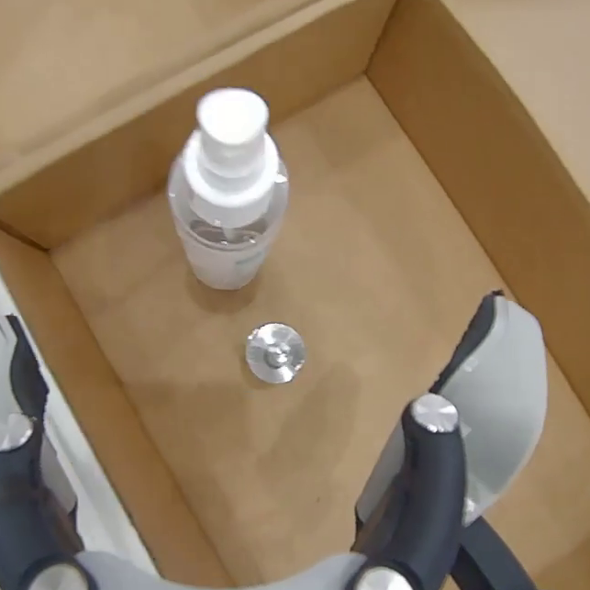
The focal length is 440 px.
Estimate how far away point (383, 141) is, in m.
0.24
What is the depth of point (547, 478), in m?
0.22
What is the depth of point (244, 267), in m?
0.17
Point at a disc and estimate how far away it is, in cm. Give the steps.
Position in the image: (272, 351)
Endpoints: (245, 353), (306, 353)
Span in pixels = 306 - 245 = 61 px
Actual span ≈ 3.1 cm
Distance = focal length * actual span / span in pixels = 440 * 3.1 / 61 = 22.4 cm
